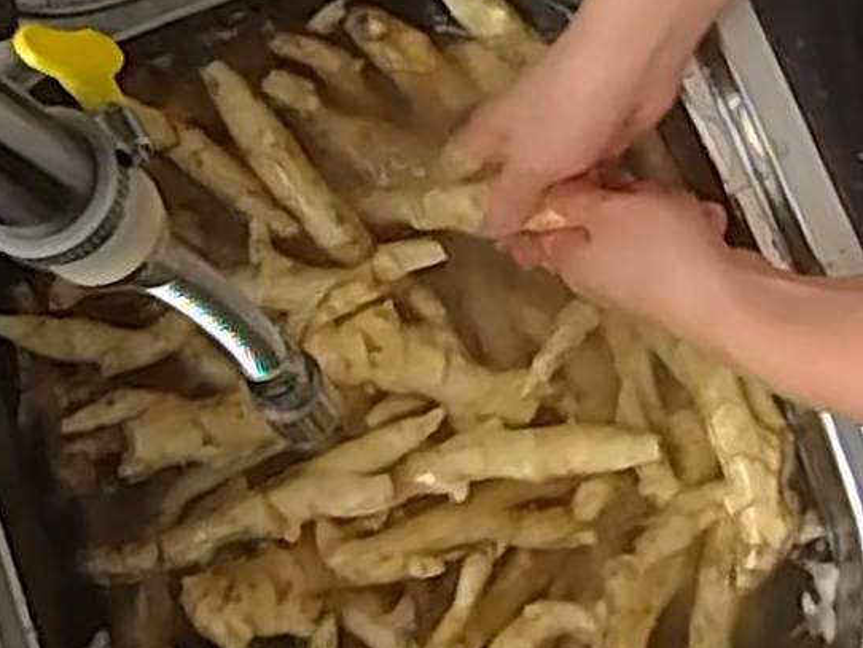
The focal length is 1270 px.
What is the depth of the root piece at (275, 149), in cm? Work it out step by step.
Endpoints: (205, 66), (358, 261)
Real size ≈ 11.3 cm
Apparent size = √((358 - 205)² + (261 - 66)²) = 248 px
Distance from the camera = focal length · real size / apparent size = 1270 · 11.3 / 248 = 57.9 cm
